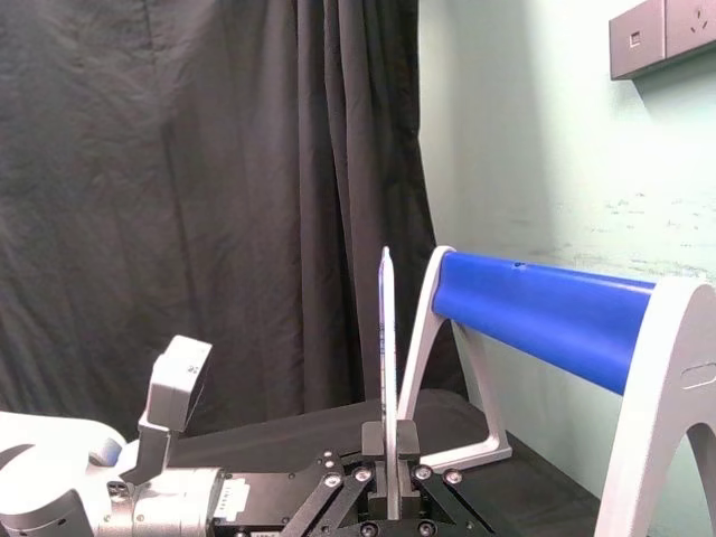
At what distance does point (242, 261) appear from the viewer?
3.826ft

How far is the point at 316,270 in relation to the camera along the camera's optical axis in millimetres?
1015

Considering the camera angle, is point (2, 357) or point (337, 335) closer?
point (337, 335)

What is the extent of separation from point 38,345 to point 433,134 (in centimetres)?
124.8

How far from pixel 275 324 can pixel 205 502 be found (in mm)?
839

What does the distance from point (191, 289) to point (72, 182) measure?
41.9 centimetres

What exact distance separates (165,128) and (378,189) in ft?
2.06

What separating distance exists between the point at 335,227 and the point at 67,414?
936 millimetres

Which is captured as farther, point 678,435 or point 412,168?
point 412,168

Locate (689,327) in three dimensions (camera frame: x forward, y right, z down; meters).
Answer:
(0.230, 0.173, 0.027)

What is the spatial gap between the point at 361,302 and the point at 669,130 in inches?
22.73

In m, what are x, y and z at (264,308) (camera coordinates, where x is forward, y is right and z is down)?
(1.149, -0.255, 0.085)

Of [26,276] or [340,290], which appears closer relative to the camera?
[340,290]

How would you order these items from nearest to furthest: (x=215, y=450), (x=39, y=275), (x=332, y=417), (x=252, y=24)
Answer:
(x=215, y=450), (x=332, y=417), (x=252, y=24), (x=39, y=275)

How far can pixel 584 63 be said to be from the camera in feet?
2.39

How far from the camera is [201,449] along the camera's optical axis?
64.4 centimetres

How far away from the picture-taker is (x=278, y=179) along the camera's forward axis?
1100 millimetres

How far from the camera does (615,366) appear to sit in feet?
0.86

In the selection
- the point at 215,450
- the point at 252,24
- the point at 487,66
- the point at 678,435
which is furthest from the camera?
the point at 252,24

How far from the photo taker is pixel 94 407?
122.3cm

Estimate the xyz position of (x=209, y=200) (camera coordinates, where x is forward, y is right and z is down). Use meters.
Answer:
(1.152, -0.400, -0.196)

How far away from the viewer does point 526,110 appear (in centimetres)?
87.7

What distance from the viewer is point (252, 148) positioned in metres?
1.13
